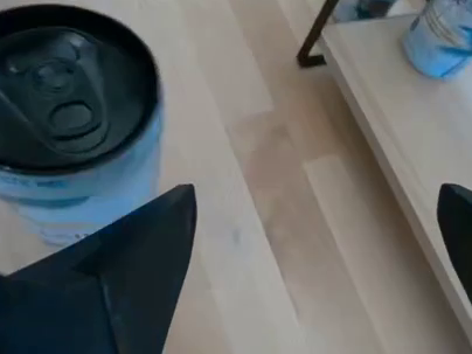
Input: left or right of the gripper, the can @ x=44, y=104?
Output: Left
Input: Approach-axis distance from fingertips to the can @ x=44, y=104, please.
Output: 0.016 meters
